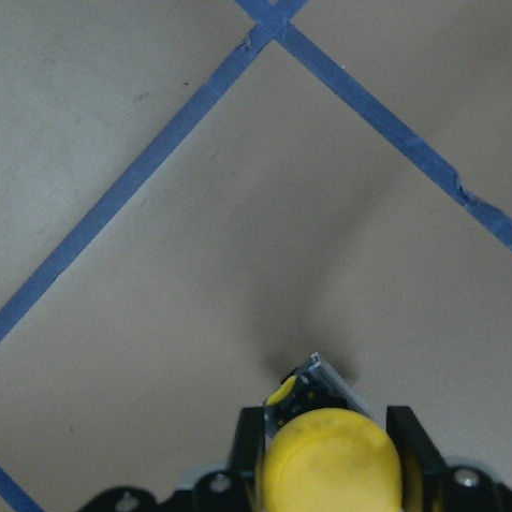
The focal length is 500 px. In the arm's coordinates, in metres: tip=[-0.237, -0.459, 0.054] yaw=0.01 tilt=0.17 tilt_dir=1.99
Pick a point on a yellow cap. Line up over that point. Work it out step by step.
Yellow cap: at (330, 467)
Going straight down, the gripper lands at: (325, 437)
Error right in the picture ~ 0.001 m
Error up in the picture ~ -0.002 m
Picture right, in the arm's axes = (cos(yaw), sin(yaw)) = (cos(0.01), sin(0.01)) = (1.000, 0.010)
Picture up, in the arm's axes = (-sin(yaw), cos(yaw)) = (-0.010, 1.000)
Move = error right * picture right + error up * picture up = 0.001 * (1.000, 0.010) + (-0.002) * (-0.010, 1.000) = (0.001, -0.002) m
Goal = tip + move = (-0.237, -0.459) + (0.001, -0.002) = (-0.236, -0.461) m
Length of the move = sqrt(0.001**2 + (-0.002)**2) = 0.002 m
Lined up already (within 0.02 m)? 0.002 < 0.02, so yes
